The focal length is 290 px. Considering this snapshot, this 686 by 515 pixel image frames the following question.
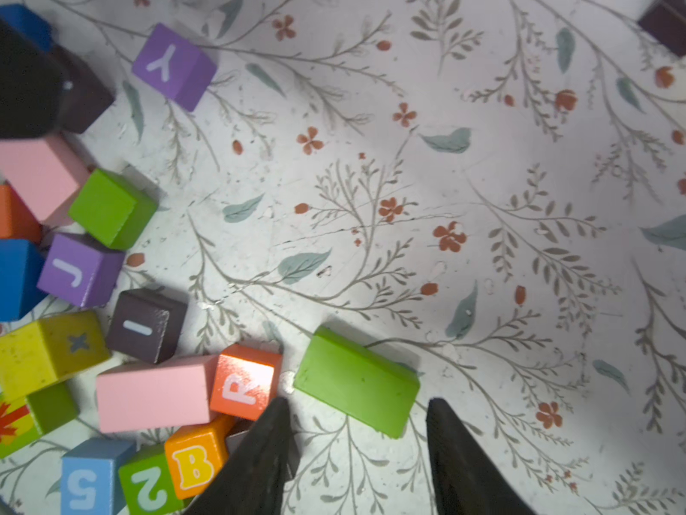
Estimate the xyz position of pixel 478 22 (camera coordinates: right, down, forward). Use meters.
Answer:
(0.076, -0.122, 0.156)

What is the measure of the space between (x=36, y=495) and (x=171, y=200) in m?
0.18

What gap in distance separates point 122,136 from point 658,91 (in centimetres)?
30.3

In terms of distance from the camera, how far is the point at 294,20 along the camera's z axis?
0.543 feet

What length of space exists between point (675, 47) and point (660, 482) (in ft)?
0.71

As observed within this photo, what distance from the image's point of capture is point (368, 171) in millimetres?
162

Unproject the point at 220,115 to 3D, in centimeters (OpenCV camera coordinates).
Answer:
(-7.0, -7.6, 17.0)

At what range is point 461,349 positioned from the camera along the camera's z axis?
0.515 ft

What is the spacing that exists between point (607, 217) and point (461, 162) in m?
0.08

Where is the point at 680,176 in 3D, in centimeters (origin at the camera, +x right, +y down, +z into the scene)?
(18.3, -4.1, 14.6)

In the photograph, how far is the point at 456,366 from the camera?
157 mm

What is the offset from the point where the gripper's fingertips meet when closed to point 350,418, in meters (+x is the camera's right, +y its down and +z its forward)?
(-0.001, 0.035, 0.067)

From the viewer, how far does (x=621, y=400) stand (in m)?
0.15

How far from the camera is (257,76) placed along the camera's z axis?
168 mm

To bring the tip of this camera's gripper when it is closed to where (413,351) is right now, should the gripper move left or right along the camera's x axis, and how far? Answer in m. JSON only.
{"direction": "right", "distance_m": 0.034}

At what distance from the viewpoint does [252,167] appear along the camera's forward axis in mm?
168

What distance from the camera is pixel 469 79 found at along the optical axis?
0.16 m

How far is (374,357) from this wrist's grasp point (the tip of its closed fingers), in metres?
0.06

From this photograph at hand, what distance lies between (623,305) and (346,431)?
16.5 cm

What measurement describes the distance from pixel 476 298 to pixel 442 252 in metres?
0.03

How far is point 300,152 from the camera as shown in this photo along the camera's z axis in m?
0.17

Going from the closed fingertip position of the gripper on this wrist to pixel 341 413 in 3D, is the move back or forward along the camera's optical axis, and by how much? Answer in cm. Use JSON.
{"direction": "forward", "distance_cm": 6.8}
